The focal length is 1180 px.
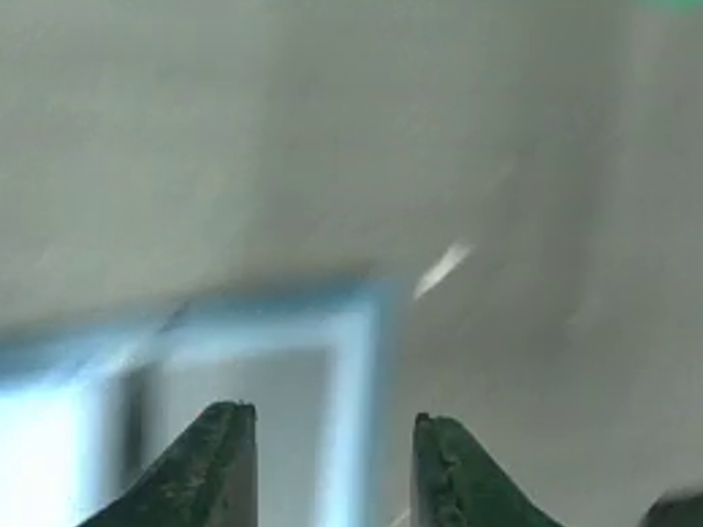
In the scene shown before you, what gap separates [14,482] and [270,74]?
9.5cm

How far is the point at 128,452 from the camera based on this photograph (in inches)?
9.23

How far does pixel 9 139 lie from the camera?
20.6 centimetres

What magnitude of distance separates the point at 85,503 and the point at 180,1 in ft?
0.322

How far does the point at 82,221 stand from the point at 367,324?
83 millimetres

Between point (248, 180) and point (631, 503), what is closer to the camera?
point (248, 180)

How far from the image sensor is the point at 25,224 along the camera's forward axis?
0.694ft

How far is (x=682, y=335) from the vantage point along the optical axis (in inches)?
14.92

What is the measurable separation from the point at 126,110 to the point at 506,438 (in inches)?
6.19

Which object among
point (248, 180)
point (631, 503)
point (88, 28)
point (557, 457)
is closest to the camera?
point (88, 28)

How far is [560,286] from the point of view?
328 mm

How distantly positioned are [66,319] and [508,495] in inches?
5.19

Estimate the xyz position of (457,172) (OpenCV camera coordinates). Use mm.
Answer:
(26, -22, 288)

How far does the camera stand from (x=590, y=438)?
1.169ft

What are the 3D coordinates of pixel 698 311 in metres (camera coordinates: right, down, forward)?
(0.113, 0.016, 0.382)

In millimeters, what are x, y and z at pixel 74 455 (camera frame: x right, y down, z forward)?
(-53, 37, 223)

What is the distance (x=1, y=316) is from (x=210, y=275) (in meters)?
0.047

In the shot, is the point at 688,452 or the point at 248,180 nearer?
the point at 248,180

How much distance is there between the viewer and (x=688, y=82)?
1.143ft

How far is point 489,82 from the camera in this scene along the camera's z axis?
0.946ft

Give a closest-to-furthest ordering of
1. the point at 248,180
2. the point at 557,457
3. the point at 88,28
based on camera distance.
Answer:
the point at 88,28 < the point at 248,180 < the point at 557,457

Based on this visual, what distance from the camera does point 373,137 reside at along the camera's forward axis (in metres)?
0.266
